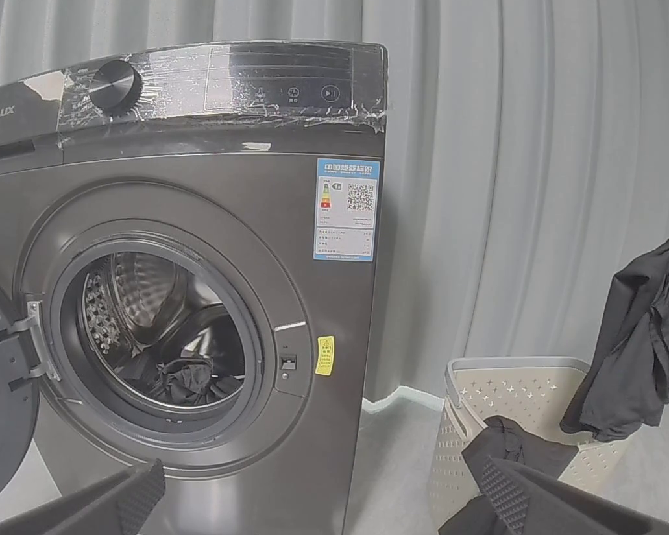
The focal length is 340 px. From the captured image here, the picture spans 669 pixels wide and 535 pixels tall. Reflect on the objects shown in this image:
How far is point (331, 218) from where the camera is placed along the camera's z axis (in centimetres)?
37.1

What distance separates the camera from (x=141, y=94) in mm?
319

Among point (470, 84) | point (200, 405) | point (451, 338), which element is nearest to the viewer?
point (200, 405)

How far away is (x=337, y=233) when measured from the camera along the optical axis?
37.5 cm

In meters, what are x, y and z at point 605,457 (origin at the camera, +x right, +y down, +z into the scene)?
(0.518, 0.345, 0.478)

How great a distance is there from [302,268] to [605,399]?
1.579 feet

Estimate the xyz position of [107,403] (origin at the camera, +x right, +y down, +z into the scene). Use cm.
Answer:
(-36.1, 21.3, 44.3)

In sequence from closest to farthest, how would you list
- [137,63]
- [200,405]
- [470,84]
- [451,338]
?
1. [137,63]
2. [200,405]
3. [470,84]
4. [451,338]

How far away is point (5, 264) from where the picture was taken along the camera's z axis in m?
0.363

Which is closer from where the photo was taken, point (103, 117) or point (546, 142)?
point (103, 117)

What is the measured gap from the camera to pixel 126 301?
674mm

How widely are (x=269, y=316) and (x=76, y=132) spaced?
32.6 cm

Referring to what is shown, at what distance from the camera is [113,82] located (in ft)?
0.995

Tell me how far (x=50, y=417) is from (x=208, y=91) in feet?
1.868

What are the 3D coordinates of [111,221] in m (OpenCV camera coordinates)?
(-0.273, -0.061, 0.368)

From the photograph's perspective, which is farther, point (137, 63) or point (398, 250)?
point (398, 250)

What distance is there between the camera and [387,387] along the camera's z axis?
106.7 centimetres

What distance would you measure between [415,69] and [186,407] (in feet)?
3.085

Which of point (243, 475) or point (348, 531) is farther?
point (348, 531)

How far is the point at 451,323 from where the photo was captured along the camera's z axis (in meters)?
1.026

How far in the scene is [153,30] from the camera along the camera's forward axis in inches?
29.37

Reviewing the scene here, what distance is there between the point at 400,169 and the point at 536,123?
45.3 cm

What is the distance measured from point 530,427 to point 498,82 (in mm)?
914
